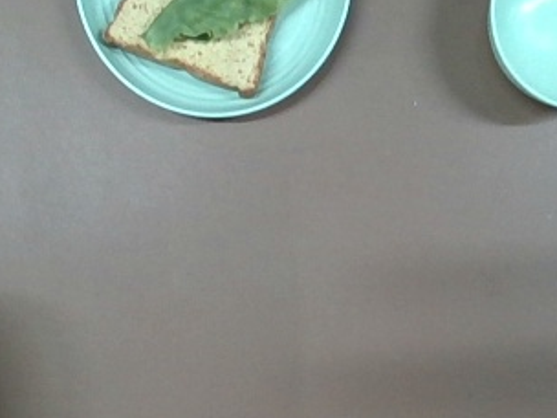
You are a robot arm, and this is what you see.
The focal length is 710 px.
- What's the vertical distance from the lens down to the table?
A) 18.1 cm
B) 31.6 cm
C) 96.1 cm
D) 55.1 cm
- D
